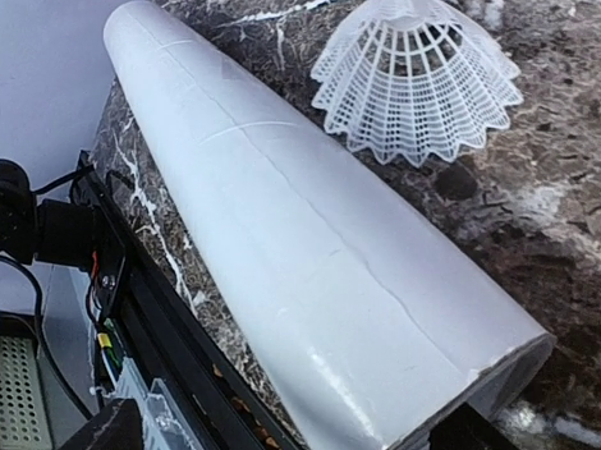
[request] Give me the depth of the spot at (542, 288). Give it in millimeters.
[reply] 117 millimeters
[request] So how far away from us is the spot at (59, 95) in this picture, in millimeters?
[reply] 500 millimeters
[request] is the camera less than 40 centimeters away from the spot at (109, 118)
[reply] no
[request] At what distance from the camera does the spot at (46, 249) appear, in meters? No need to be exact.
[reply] 0.35 meters
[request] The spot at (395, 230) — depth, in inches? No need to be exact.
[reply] 4 inches
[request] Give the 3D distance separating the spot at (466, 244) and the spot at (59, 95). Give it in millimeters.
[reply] 548 millimeters
